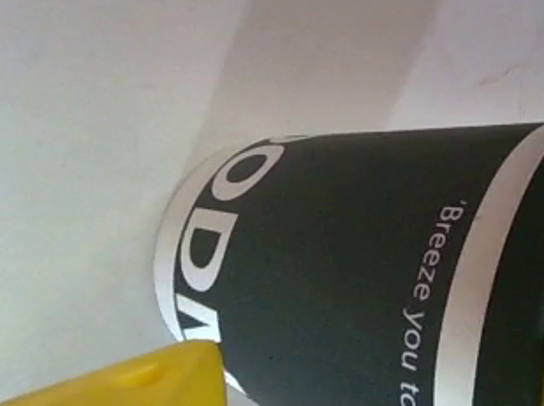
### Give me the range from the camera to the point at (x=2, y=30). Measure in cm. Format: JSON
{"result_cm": 14.7}

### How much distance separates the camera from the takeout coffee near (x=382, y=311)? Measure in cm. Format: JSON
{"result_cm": 11.3}

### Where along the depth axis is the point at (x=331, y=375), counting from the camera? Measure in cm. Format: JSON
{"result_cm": 12.2}

